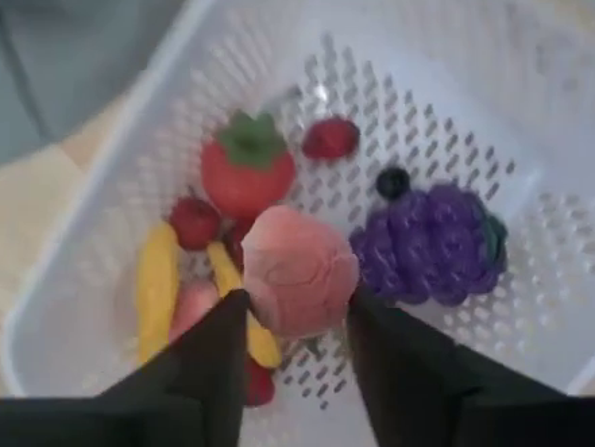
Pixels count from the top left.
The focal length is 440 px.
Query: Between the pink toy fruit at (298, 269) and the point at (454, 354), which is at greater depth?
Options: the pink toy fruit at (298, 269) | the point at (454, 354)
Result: the pink toy fruit at (298, 269)
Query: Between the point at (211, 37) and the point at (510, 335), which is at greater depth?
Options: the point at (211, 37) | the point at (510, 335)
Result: the point at (510, 335)
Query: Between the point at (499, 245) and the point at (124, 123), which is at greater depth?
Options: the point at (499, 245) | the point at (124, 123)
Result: the point at (499, 245)
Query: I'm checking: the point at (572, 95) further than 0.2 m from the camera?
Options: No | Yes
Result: No
